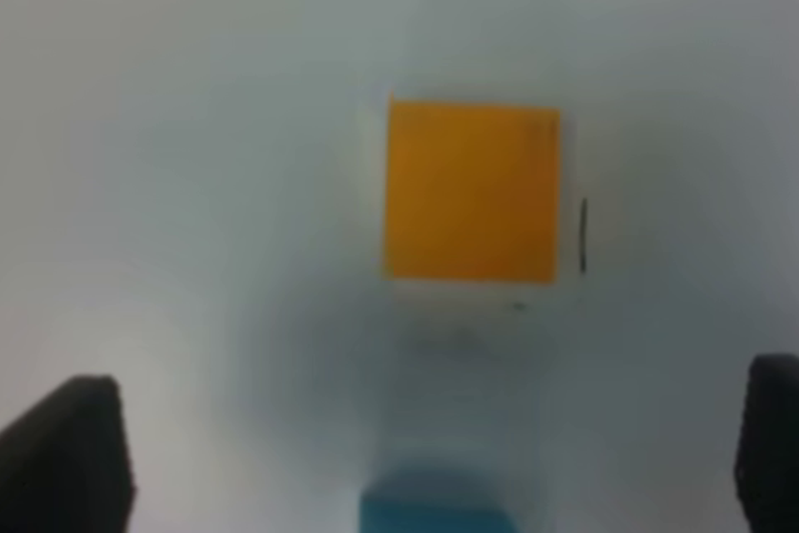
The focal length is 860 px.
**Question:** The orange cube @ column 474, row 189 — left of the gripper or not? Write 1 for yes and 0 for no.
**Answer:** 0

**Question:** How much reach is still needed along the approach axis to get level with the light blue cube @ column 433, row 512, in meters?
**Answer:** 0.074 meters.

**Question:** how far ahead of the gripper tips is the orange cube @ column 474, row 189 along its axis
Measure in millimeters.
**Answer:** 78 millimeters.

